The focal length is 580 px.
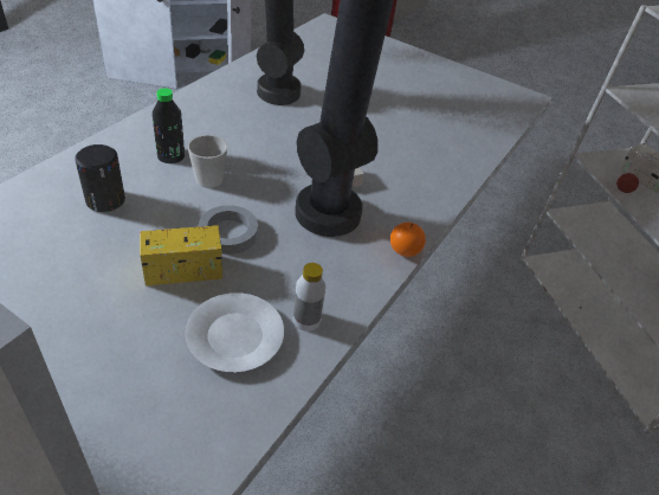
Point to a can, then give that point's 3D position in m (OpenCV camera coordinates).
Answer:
(101,178), at (-0.414, -0.126, 1.041)

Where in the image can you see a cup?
[208,167]

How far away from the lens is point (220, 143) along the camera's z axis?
1172 millimetres

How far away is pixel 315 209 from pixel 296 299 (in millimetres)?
255

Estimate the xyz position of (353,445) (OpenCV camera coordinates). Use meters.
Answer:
(0.063, 0.529, 1.554)

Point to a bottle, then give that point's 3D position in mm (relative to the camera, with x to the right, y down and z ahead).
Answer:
(309, 297), at (-31, 77, 893)

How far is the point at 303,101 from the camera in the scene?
57.53 inches

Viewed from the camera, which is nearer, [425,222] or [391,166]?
[425,222]

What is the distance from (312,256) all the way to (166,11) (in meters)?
1.871

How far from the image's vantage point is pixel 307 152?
103.0cm

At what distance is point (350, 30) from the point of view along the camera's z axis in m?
0.846

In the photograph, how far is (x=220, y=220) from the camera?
3.656 ft

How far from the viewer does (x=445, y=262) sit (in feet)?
6.859

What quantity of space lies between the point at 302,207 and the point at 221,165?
188 mm

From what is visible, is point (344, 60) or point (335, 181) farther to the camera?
point (335, 181)

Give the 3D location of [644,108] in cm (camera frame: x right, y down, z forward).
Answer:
(85.3, -37.7, 159.2)

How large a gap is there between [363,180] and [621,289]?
970 mm

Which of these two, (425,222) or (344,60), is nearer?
(344,60)

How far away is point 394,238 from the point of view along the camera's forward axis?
3.515ft

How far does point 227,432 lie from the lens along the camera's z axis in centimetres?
81.1
